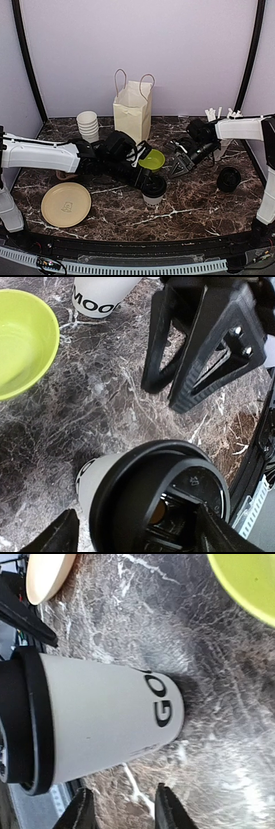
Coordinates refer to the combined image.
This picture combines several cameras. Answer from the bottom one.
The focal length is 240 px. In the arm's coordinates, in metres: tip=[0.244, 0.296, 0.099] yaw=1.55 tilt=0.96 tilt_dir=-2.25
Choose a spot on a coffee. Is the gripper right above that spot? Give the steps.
Coffee: at (102, 717)
Spot straight below the gripper: (218, 757)
Offset right in the picture ~ -0.027 m
Offset up in the picture ~ 0.032 m
Picture right, in the arm's axes = (cos(yaw), sin(yaw)) = (cos(1.55), sin(1.55)) = (0.021, 1.000)
Picture up, in the arm's axes = (-sin(yaw), cos(yaw)) = (-1.000, 0.021)
Move = offset right * picture right + offset up * picture up = -0.027 * (0.021, 1.000) + 0.032 * (-1.000, 0.021) = (-0.033, -0.026) m
Goal = tip + move = (0.244, 0.296) + (-0.033, -0.026) = (0.211, 0.270) m
Distance to move = sqrt((-0.033)**2 + (-0.026)**2) = 0.042 m
Lined up (within 0.02 m)? 0.042 >= 0.02, so no
